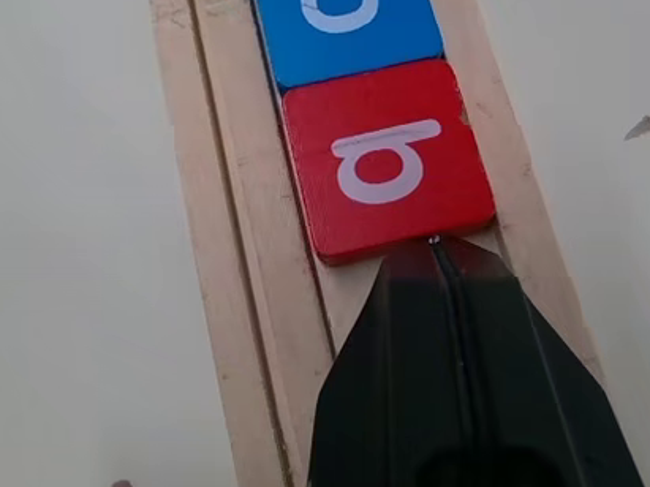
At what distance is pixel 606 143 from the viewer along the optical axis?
122mm

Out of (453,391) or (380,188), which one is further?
(380,188)

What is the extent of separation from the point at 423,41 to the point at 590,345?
0.063 metres

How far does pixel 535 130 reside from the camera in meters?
0.123

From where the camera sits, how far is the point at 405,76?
0.114 m

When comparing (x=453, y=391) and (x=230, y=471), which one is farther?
(x=230, y=471)

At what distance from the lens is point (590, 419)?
0.063 metres

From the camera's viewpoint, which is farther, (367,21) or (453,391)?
(367,21)

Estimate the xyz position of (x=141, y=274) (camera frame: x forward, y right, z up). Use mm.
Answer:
(121, -34, -6)

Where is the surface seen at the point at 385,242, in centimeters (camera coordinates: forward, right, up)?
(10.8, 1.1, 0.0)

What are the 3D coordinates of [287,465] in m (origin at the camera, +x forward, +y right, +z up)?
(0.108, -0.006, -0.037)

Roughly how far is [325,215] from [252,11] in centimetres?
4.5

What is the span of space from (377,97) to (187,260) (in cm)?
4.7

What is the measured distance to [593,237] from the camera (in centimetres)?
11.9

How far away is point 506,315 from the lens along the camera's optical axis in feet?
0.232

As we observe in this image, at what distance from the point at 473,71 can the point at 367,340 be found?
0.217 ft

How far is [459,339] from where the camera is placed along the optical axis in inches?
2.72

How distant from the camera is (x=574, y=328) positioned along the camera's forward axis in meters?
0.109

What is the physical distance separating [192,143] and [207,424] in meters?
0.052

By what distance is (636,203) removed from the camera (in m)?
0.120
